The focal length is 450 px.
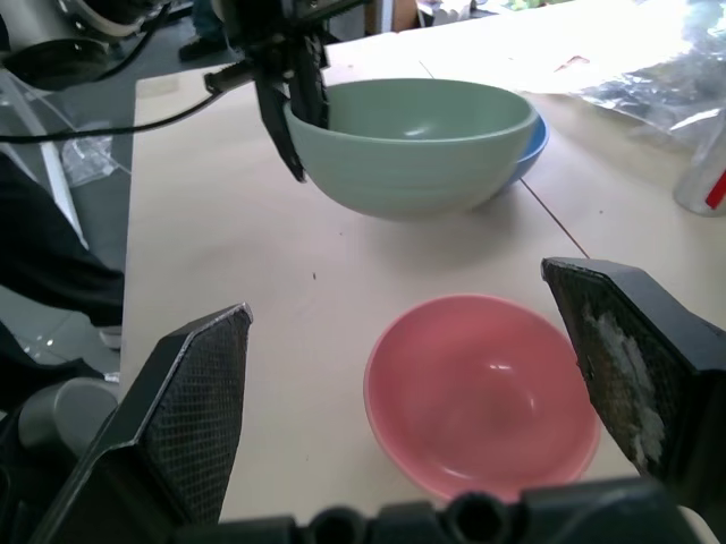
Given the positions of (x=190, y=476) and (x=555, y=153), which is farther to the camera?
(x=555, y=153)

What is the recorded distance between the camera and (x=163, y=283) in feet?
1.292

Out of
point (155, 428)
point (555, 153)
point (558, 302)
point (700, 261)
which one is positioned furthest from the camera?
point (555, 153)

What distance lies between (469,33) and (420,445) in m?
0.661

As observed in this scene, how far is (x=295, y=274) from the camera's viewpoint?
1.259 ft

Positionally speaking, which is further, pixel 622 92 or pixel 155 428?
pixel 622 92

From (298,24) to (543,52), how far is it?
52.5cm

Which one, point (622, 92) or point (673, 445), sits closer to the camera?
point (673, 445)

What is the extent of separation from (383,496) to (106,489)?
0.227 meters

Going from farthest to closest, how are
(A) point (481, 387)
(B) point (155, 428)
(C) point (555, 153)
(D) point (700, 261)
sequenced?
(C) point (555, 153), (D) point (700, 261), (A) point (481, 387), (B) point (155, 428)

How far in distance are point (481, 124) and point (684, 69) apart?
0.342 meters

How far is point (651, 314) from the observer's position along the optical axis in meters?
0.066

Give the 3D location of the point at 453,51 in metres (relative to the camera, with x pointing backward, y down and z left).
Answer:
(-0.655, -0.325, -0.142)

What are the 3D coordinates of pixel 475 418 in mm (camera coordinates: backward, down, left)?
(-271, 90, -72)

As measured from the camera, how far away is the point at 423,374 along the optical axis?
11.16 inches

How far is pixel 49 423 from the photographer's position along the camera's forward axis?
0.409 meters

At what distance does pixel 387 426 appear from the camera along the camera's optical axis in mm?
253

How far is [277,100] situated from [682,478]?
0.263 meters

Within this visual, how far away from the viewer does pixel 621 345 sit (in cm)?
7.2

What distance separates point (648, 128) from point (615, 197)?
125mm

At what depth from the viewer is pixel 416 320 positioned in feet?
0.954

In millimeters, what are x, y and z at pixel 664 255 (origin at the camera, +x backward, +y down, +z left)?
(-375, -13, -261)

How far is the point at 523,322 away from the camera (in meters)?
0.287
